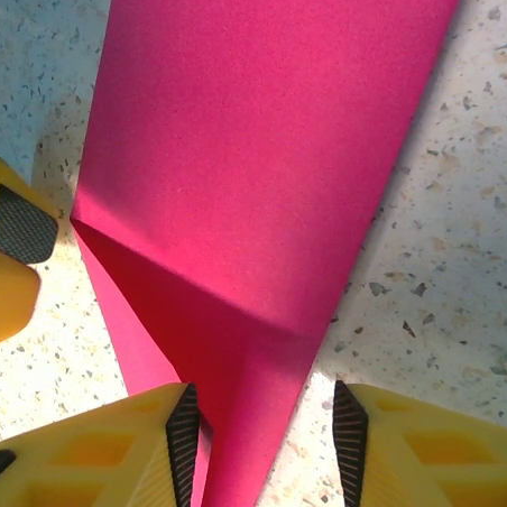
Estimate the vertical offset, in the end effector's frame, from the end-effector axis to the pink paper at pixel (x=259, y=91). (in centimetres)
Go 5.7 centimetres up.

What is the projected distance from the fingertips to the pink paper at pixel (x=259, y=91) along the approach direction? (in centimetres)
That'd be 5.2 centimetres.

